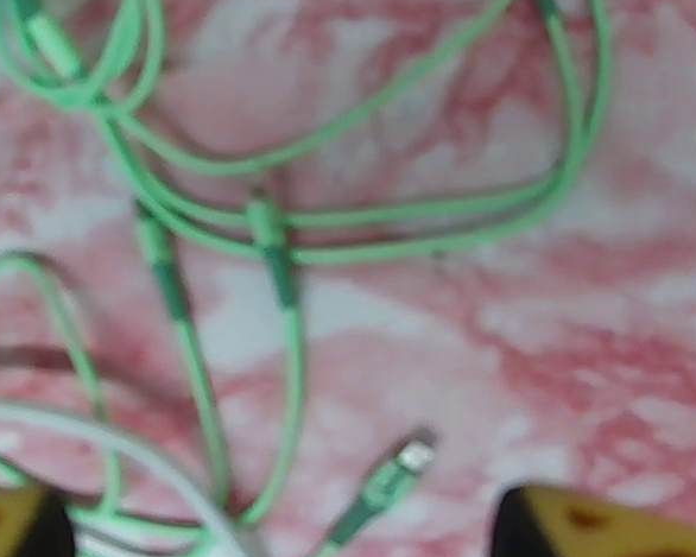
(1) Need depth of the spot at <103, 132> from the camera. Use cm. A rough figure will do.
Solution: Along the camera's viewing axis, the spot at <103, 132> is 23 centimetres out.
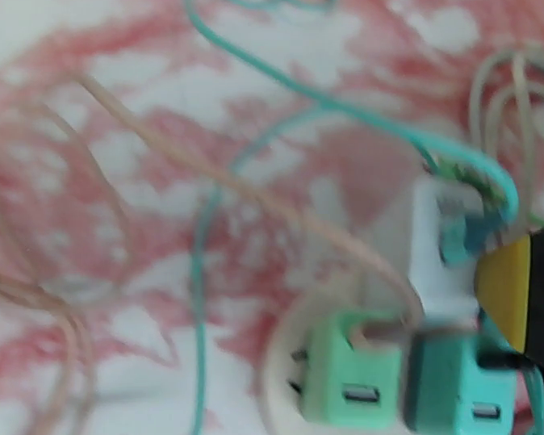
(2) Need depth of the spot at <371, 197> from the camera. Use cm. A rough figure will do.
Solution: Along the camera's viewing axis, the spot at <371, 197> is 27 centimetres out.
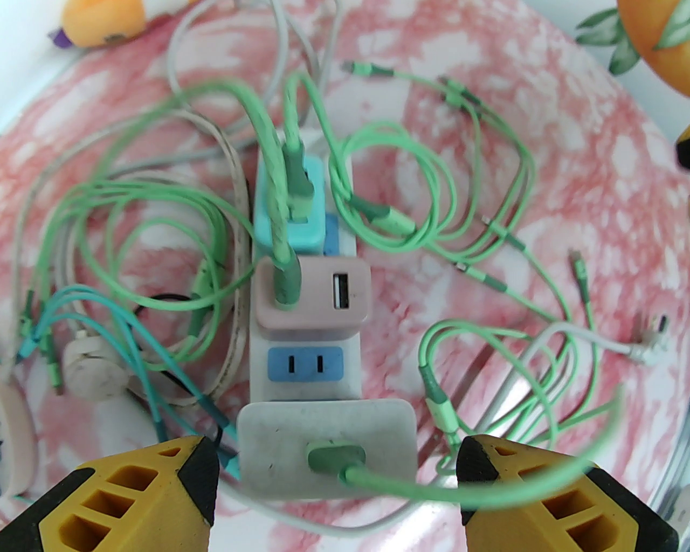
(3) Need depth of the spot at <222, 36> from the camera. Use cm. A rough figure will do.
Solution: Along the camera's viewing axis, the spot at <222, 36> is 25 centimetres out.
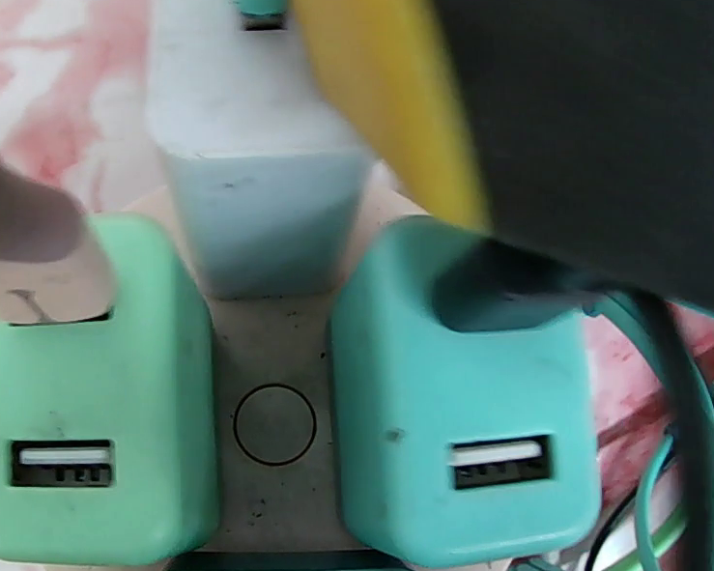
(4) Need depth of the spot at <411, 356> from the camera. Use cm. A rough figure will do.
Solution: Along the camera's viewing axis, the spot at <411, 356> is 7 centimetres out.
